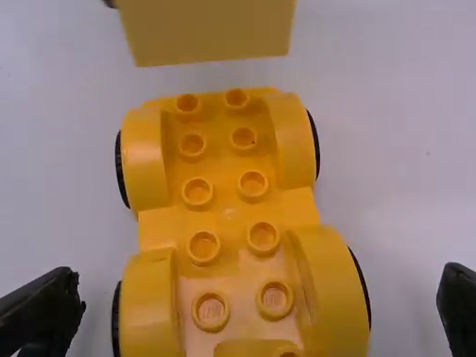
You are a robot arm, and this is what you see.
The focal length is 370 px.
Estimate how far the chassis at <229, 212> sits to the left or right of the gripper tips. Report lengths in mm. 8 mm to the left, roughly.
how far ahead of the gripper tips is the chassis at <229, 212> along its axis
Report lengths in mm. 16 mm from the fingertips.
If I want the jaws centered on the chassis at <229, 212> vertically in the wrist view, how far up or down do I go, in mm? Estimate: 12 mm up.
